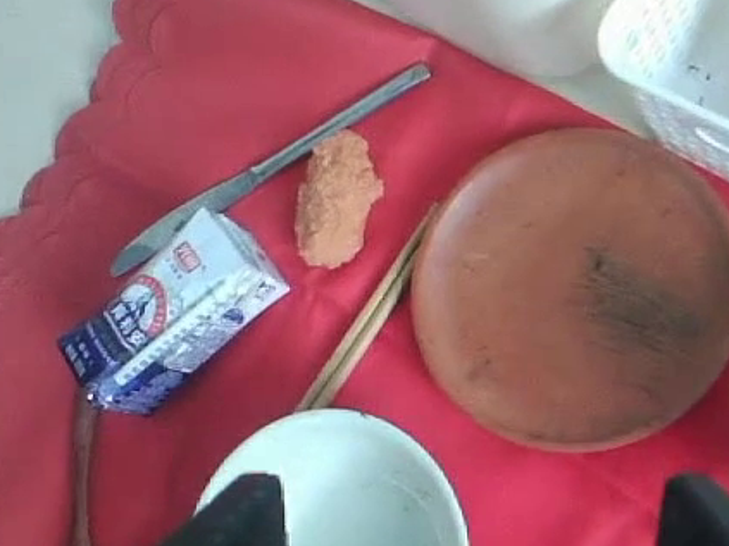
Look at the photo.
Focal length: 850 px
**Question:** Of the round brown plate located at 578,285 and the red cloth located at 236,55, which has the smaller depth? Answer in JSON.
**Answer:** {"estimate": "round brown plate"}

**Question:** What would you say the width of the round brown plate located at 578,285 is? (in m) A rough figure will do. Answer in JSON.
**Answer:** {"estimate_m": 0.15}

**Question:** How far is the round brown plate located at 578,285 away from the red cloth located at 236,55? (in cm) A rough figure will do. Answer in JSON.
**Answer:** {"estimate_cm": 24}

